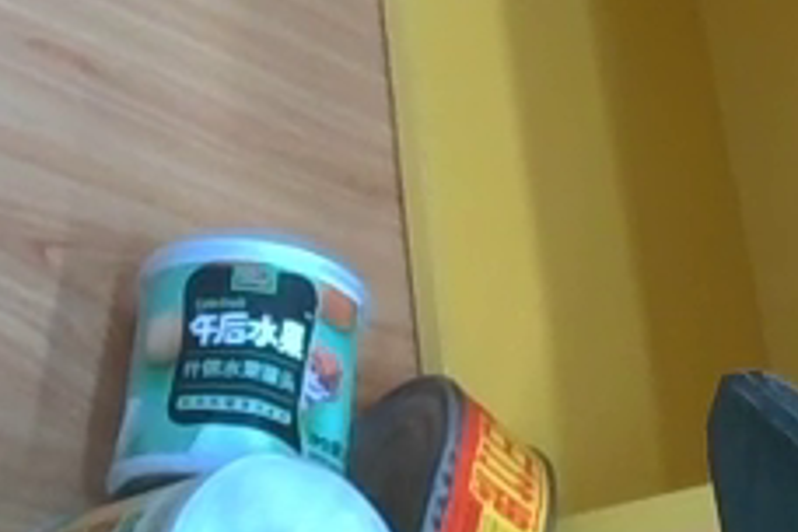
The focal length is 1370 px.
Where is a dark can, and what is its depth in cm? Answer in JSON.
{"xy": [460, 488], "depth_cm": 39.5}
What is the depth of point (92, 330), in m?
0.408
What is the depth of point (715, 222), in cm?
65.3
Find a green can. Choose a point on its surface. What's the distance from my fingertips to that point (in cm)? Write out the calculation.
Where the fingertips would meet: at (329, 389), depth ≈ 14.9 cm
Green can: at (250, 320), depth ≈ 36.9 cm
Forward = object depth − fingertip depth = 36.9 − 14.9 = 22.0 cm
Right of the fingertips ≈ -2.2 cm
Down from the fingertips ≈ 0.9 cm
Total distance = √(forward² + right² + down²) = √(22.0² + (-2.2)² + 0.9²) = 22.1 cm
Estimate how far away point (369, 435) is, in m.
0.433
